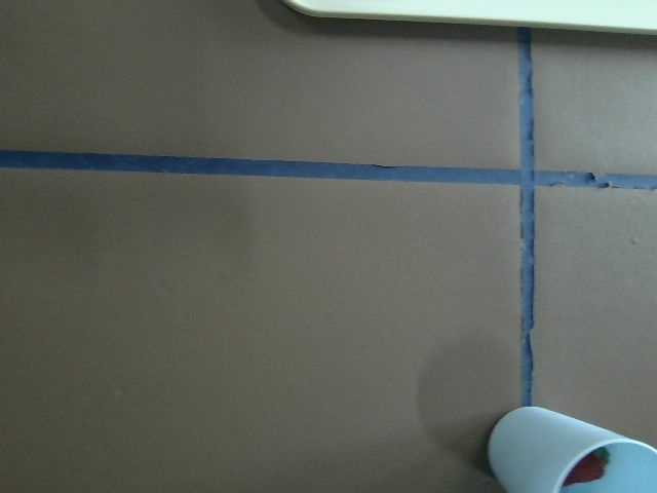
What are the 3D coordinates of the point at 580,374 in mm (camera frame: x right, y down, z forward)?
(172, 85, 325)

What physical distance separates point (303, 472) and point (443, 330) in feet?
0.417

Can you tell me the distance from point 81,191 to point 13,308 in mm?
78

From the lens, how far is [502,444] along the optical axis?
0.298 meters

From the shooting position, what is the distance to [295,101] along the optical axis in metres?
0.295

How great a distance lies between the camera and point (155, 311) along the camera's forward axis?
28.6 cm

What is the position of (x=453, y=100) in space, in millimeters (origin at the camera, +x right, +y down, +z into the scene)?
(80, -97, 309)

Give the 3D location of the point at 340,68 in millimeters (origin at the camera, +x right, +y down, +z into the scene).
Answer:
(7, -113, 299)

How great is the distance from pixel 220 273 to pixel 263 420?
0.312ft

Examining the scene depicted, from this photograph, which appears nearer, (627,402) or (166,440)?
(166,440)

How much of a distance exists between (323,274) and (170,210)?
0.101 metres

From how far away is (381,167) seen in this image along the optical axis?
11.96 inches

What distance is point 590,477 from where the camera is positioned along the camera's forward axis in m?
0.294

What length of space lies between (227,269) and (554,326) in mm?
220

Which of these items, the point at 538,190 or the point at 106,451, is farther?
the point at 538,190

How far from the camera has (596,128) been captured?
324 millimetres

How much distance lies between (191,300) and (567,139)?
267 mm

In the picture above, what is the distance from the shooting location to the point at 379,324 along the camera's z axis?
30.6 cm

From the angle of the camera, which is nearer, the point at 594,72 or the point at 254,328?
the point at 254,328

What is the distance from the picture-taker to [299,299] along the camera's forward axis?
11.75 inches

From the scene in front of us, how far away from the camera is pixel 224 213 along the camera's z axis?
0.291 meters
